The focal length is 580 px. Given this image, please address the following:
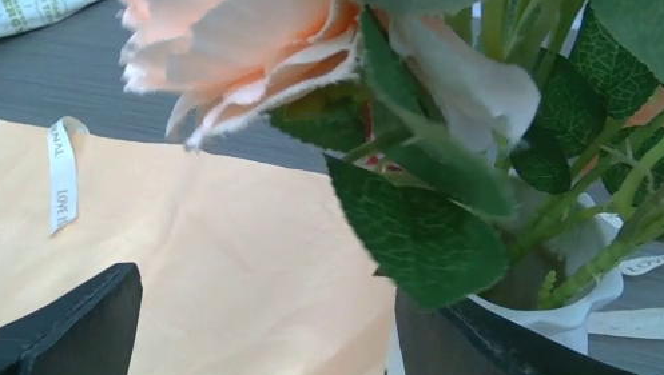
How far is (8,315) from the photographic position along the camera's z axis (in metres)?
0.454

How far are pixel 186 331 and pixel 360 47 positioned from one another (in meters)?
0.406

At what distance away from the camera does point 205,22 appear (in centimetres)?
7.2

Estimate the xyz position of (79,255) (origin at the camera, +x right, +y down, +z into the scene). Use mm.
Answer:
(-224, 60, 491)

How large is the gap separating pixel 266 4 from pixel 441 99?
0.029 meters

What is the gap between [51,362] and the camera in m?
0.087

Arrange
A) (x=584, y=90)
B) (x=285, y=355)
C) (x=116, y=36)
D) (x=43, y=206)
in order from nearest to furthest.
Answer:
(x=584, y=90) < (x=285, y=355) < (x=43, y=206) < (x=116, y=36)

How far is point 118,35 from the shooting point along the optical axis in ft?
2.354

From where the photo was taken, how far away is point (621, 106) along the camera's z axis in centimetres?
18.2

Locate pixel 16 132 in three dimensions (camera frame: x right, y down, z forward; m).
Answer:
(-0.345, -0.060, 0.603)

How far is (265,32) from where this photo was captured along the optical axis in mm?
74

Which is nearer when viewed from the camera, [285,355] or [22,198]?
[285,355]

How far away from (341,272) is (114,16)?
50.1cm

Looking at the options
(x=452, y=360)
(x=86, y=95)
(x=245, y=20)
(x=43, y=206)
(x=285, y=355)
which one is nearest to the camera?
(x=245, y=20)

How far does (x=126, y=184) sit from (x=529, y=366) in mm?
515

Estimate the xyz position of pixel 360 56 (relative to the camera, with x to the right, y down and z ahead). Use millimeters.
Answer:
(3, -17, 75)

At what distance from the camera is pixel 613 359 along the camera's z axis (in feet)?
1.410

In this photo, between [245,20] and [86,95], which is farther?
[86,95]

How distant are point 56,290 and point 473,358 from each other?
0.458 m

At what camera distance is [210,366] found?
0.420m

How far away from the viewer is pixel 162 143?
1.916 ft

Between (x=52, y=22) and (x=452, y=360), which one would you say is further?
(x=52, y=22)
